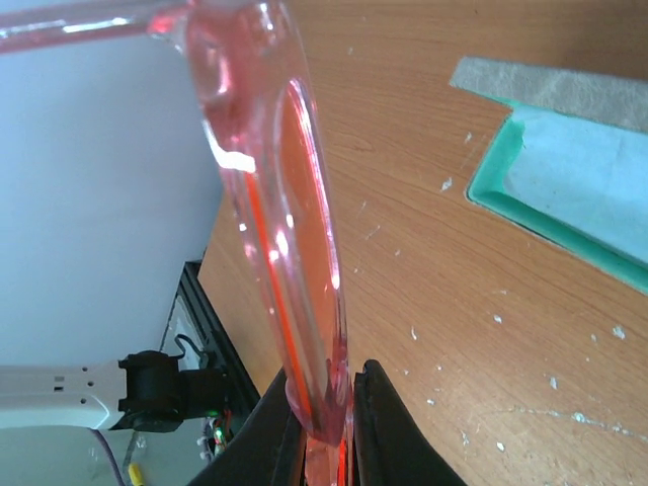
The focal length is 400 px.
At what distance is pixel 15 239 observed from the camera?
616mm

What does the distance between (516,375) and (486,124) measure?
175 millimetres

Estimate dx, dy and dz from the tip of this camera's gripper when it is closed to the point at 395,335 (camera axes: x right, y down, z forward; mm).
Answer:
(58, 46, 235)

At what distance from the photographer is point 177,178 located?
27.43 inches

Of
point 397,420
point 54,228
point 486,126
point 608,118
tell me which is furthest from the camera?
point 54,228

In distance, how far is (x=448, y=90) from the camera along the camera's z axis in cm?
32.2

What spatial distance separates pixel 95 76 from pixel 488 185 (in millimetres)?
579

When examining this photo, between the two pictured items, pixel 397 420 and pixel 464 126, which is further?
pixel 464 126

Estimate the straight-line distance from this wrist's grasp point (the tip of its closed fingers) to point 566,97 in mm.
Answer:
156

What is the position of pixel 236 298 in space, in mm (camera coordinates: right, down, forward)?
(-129, 84, 585)

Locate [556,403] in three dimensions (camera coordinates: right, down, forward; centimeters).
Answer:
(13.5, 9.4, 22.7)

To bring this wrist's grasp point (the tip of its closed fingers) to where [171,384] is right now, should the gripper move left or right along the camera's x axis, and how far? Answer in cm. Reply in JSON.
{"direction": "left", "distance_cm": 18.3}

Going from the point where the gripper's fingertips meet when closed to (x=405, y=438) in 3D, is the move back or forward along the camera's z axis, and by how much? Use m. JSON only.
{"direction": "back", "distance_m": 0.036}

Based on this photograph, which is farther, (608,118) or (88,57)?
(88,57)

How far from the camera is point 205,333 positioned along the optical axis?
0.650m

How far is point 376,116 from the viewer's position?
388 millimetres

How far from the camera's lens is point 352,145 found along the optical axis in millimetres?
411

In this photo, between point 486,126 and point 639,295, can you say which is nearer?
point 639,295

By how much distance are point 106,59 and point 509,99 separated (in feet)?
1.949

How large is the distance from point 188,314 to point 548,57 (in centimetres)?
65.7

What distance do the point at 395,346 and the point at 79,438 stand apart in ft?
2.453

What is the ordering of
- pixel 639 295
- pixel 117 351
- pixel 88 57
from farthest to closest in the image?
pixel 117 351
pixel 88 57
pixel 639 295

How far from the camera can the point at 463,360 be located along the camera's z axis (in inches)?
10.97

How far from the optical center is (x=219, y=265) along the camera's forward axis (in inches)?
25.76

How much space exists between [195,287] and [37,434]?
0.398 metres

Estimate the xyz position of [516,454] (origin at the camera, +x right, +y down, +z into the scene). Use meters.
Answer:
(0.119, 0.131, 0.240)

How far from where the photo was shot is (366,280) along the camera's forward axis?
1.206 ft
